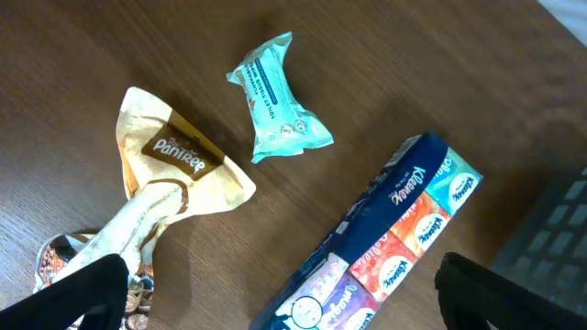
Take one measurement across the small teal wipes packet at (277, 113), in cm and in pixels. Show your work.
Real span: about 11.1 cm
Edges: (253, 50), (294, 155)
Span in pixels = sqrt((294 - 253)^2 + (155 - 50)^2) = 113 px
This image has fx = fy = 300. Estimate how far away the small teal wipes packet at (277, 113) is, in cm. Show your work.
Depth = focal length * real span / span in pixels = 300 * 11.1 / 113 = 29.5 cm
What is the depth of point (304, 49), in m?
0.34
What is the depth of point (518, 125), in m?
0.37
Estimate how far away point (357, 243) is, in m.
0.27
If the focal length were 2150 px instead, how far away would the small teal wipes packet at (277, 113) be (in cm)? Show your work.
Depth = focal length * real span / span in pixels = 2150 * 11.1 / 113 = 211.2 cm
